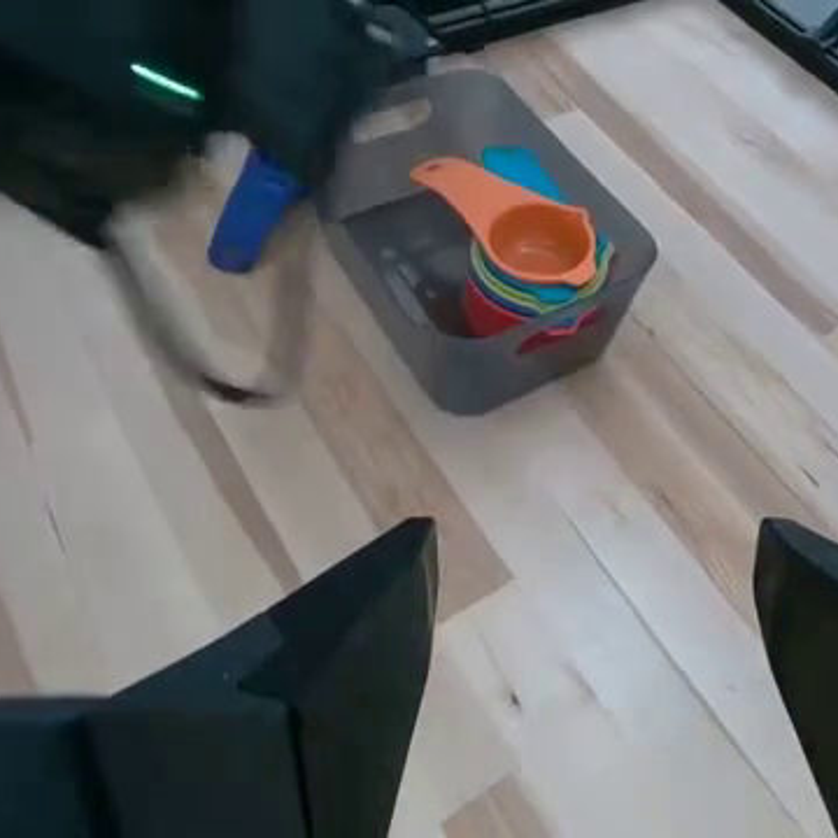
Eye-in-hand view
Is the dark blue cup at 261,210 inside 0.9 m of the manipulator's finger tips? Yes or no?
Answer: yes
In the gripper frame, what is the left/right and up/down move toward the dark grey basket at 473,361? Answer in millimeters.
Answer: It's 41 mm left and 54 mm down in the gripper's frame.
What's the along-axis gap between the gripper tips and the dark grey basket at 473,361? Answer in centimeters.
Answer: 27.9 cm forward.
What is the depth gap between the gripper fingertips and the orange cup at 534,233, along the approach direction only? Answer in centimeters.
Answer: Approx. 35.4 cm.
